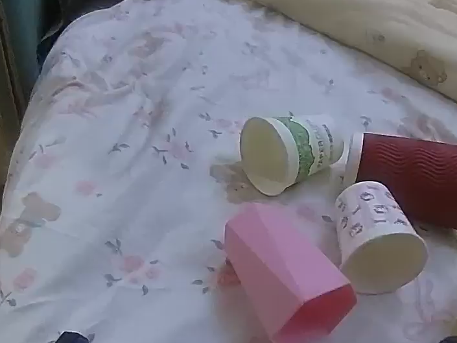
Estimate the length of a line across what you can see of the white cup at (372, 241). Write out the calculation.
Actual size ≈ 9.0 cm
Edges: (340, 194), (402, 284)
Apparent size = √((402 − 340)² + (284 − 194)²) = 109 px
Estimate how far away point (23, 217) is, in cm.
29.5
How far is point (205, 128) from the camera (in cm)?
41.5
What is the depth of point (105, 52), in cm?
48.3
